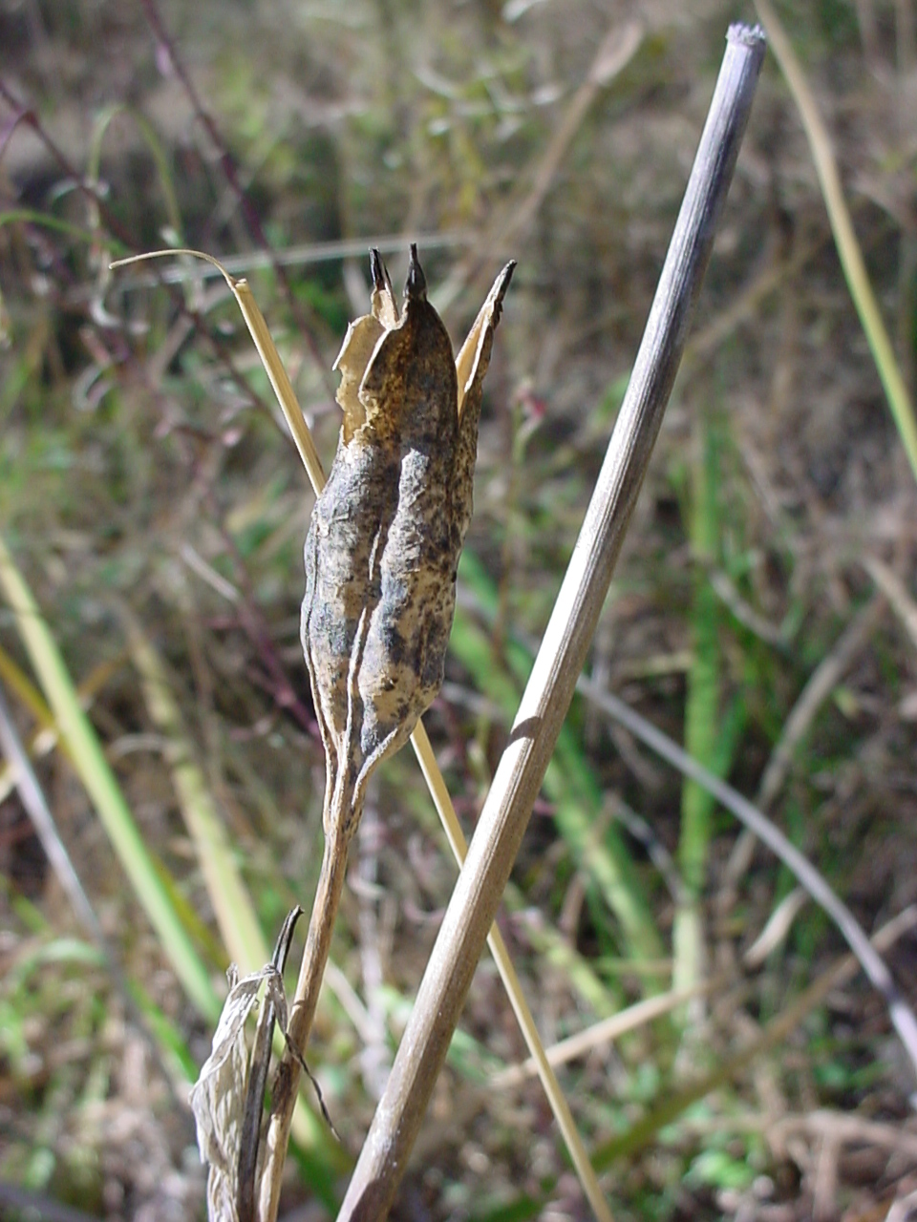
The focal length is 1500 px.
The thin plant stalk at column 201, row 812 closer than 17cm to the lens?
no
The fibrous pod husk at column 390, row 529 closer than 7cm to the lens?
no
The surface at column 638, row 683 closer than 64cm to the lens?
yes
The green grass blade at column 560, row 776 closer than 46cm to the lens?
yes
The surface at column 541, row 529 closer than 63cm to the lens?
yes
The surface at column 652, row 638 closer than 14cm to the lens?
no
